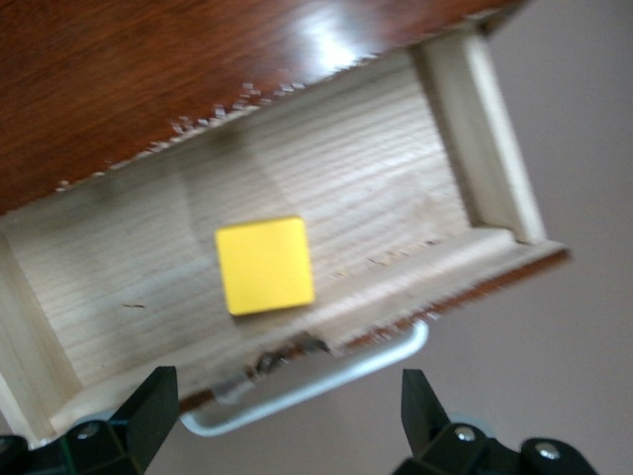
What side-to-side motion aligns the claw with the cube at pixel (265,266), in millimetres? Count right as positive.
-19
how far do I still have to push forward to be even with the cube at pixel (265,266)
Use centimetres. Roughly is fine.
6
